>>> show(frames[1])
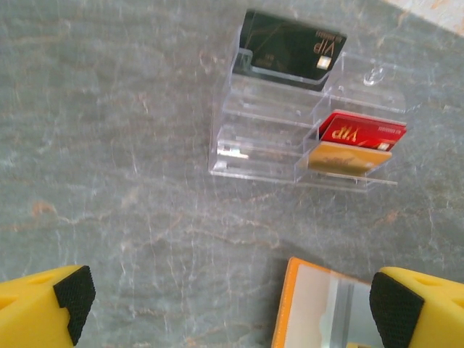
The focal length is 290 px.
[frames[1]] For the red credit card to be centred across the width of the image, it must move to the left.
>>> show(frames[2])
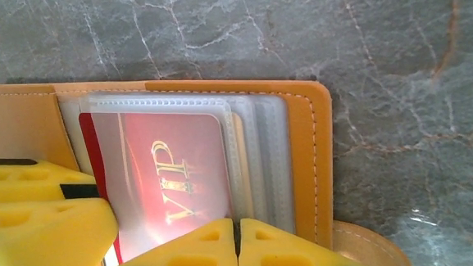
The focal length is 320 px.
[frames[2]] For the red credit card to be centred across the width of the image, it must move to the right.
